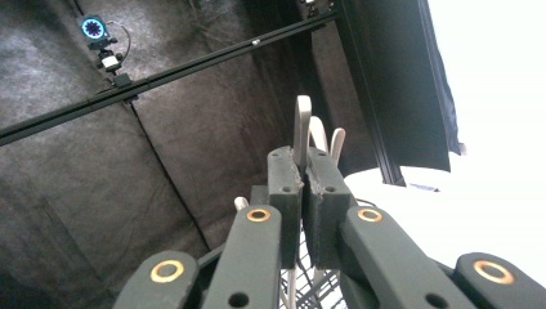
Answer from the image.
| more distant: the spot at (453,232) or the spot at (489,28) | the spot at (489,28) |
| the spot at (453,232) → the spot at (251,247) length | 0.43 m |
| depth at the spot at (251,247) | 0.06 m |
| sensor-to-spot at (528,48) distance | 1.30 m |
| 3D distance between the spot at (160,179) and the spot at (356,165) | 1.03 m |
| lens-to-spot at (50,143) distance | 0.88 m |
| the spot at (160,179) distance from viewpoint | 1.07 m |
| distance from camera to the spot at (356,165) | 1.57 m |
